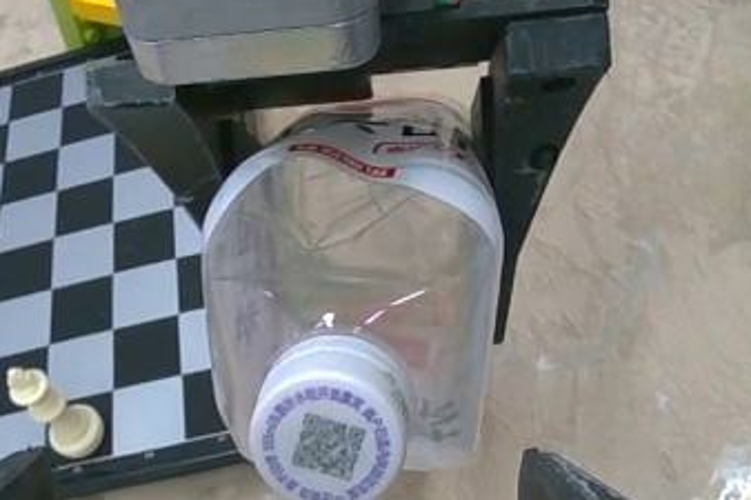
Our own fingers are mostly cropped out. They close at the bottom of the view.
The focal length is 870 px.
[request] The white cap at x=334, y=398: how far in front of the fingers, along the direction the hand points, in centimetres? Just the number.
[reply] 1.3
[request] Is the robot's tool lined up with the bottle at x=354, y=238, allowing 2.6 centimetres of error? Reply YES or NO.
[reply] YES
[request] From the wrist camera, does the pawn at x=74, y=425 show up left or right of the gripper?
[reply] left
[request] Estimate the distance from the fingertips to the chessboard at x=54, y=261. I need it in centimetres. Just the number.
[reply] 36.3
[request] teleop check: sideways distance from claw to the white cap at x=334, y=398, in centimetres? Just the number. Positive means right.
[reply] 0.9
